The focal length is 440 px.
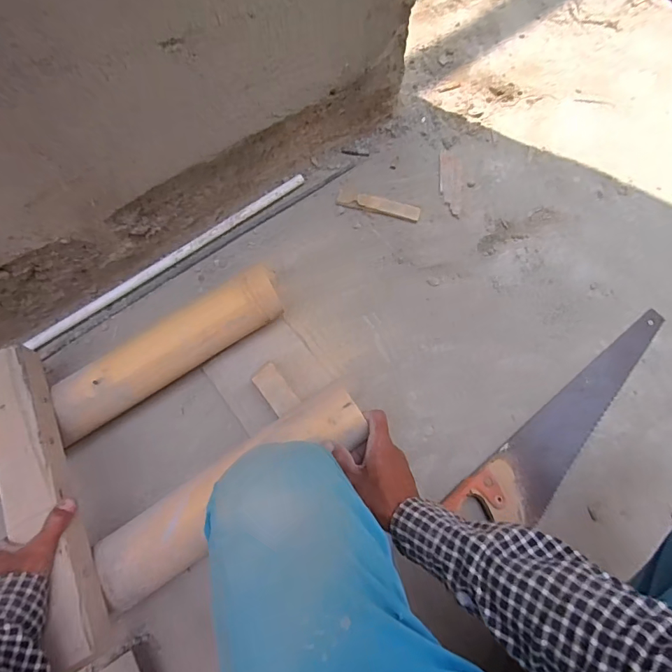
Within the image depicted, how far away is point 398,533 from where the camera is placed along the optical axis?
0.424 meters

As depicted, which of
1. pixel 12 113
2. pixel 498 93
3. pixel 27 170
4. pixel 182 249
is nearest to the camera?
pixel 12 113

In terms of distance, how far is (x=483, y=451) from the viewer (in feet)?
2.093

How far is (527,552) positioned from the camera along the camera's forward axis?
379mm

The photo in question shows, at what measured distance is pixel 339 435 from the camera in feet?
1.702

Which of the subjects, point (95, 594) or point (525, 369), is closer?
point (95, 594)

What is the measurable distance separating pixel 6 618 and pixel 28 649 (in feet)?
0.111

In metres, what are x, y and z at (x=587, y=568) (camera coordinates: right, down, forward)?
(0.198, 0.183, 0.348)

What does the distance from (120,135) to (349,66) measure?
0.330 meters

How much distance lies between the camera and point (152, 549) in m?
0.503

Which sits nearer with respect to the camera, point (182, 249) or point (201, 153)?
point (201, 153)

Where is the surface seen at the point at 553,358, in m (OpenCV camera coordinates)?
(0.331, 0.034, 0.673)

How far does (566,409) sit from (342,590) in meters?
0.487

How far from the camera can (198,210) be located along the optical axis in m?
0.726

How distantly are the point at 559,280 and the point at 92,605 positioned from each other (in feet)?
2.488

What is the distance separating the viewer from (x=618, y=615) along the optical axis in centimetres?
31.2

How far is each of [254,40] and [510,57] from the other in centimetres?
58.1

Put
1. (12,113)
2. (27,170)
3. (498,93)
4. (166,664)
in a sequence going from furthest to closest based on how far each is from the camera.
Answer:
(498,93) > (166,664) > (27,170) > (12,113)

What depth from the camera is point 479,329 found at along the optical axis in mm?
698

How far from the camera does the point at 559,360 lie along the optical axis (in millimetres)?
673

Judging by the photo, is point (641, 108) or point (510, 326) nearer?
point (510, 326)

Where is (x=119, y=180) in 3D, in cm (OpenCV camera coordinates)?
(-27.7, -20.0, 56.7)

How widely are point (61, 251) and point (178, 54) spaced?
0.995ft
